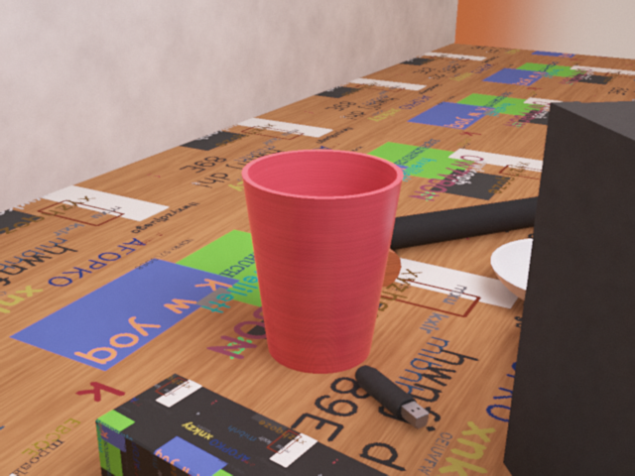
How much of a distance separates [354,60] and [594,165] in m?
0.964

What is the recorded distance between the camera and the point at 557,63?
1372 mm

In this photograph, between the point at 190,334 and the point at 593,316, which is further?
the point at 190,334

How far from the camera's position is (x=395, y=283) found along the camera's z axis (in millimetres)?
534

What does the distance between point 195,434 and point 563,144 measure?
184mm

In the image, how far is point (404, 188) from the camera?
0.722m

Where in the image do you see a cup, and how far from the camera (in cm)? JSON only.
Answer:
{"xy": [320, 252], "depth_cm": 38.8}

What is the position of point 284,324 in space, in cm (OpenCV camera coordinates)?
(-1.8, 4.7, 41.7)

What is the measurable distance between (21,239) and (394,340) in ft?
1.028

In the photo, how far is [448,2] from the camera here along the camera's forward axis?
1.520m

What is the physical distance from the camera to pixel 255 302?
0.504 m

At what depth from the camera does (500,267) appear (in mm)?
523

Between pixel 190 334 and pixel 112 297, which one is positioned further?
pixel 112 297

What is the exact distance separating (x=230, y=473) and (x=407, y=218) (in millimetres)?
323

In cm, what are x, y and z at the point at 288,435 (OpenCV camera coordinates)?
(-1.2, 8.1, 31.3)

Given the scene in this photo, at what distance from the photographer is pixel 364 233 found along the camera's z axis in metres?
0.390

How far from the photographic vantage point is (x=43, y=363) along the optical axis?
432mm

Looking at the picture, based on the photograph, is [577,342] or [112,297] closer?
[577,342]
